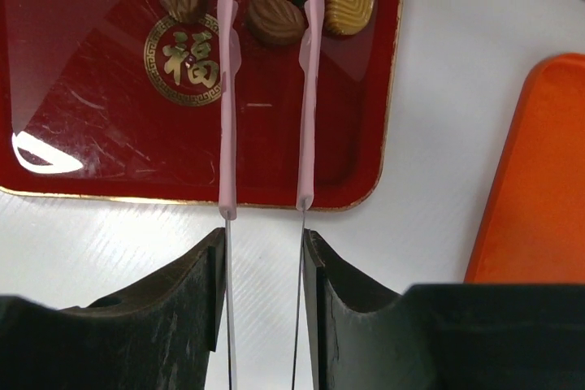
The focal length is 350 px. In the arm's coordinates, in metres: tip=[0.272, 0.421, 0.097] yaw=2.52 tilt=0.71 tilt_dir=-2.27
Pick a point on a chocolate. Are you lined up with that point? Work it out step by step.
Chocolate: at (276, 23)
Going straight down, the gripper lands at: (262, 202)
Offset right in the picture ≈ 0.008 m
Offset up in the picture ≈ 0.105 m
Picture right, in the arm's axes = (cos(yaw), sin(yaw)) = (cos(2.52), sin(2.52)) = (-0.813, 0.582)
Picture up, in the arm's axes = (-sin(yaw), cos(yaw)) = (-0.582, -0.813)
Move = offset right × picture right + offset up × picture up = 0.008 × (-0.813, 0.582) + 0.105 × (-0.582, -0.813) = (-0.068, -0.081) m
Goal = tip + move = (0.272, 0.421) + (-0.068, -0.081) = (0.204, 0.340) m
Distance to move = √((-0.068)² + (-0.081)²) = 0.106 m
Lined up (within 0.02 m)? 0.106 ≥ 0.02, so no
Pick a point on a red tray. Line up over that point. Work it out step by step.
Red tray: at (89, 126)
Going straight down, the gripper lands at: (262, 202)
Offset right in the picture ≈ -0.106 m
Offset up in the picture ≈ 0.048 m
Picture right, in the arm's axes = (cos(yaw), sin(yaw)) = (cos(2.52), sin(2.52)) = (-0.813, 0.582)
Picture up, in the arm's axes = (-sin(yaw), cos(yaw)) = (-0.582, -0.813)
Move = offset right × picture right + offset up × picture up = -0.106 × (-0.813, 0.582) + 0.048 × (-0.582, -0.813) = (0.058, -0.101) m
Goal = tip + move = (0.272, 0.421) + (0.058, -0.101) = (0.330, 0.320) m
Distance to move = √(0.058² + (-0.101)²) = 0.116 m
Lined up already (within 0.02 m)? 0.116 ≥ 0.02, so no
